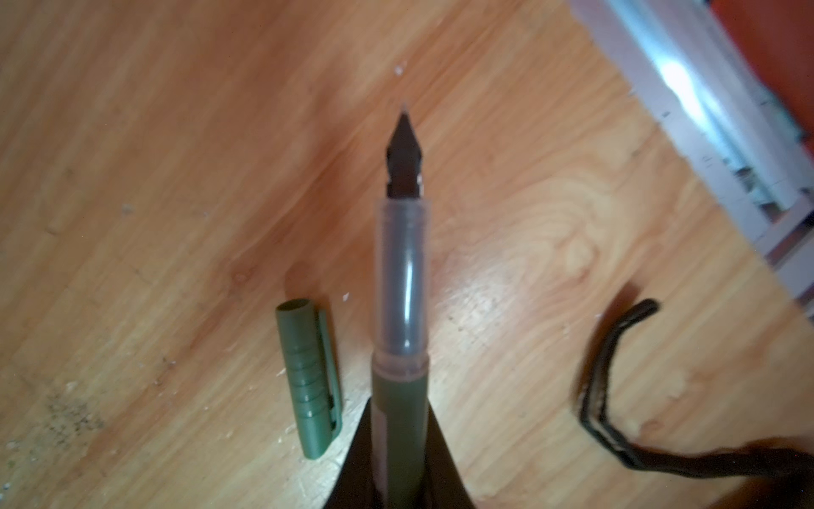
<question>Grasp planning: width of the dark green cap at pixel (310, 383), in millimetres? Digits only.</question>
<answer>18</answer>
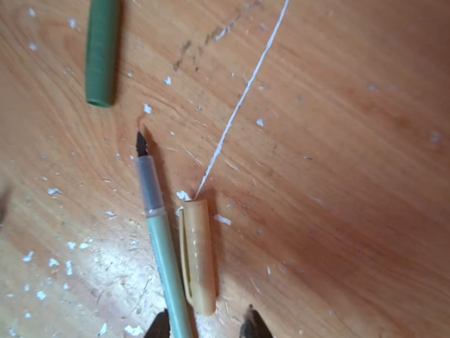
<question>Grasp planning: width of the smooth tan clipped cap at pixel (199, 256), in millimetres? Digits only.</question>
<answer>18</answer>
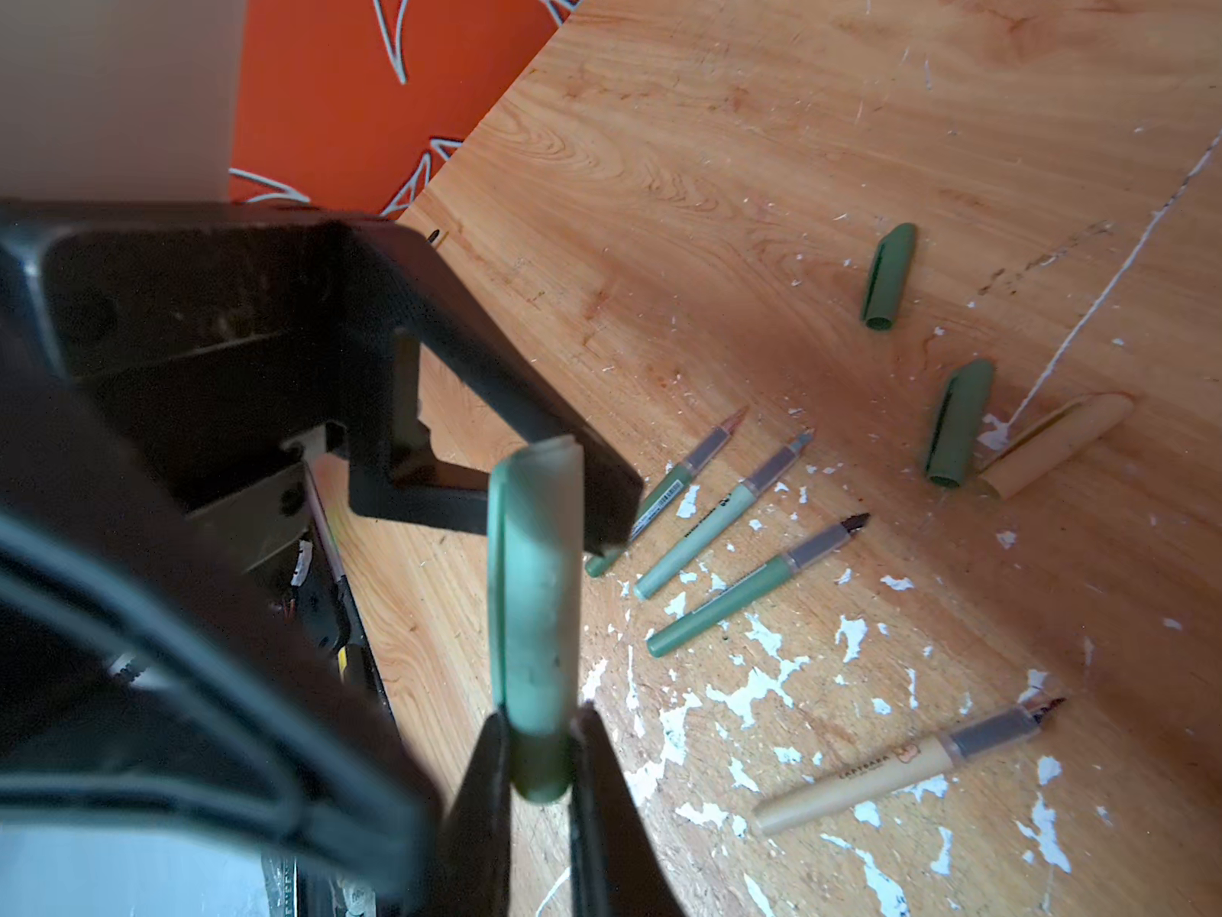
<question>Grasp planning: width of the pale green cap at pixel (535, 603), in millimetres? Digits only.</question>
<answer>15</answer>
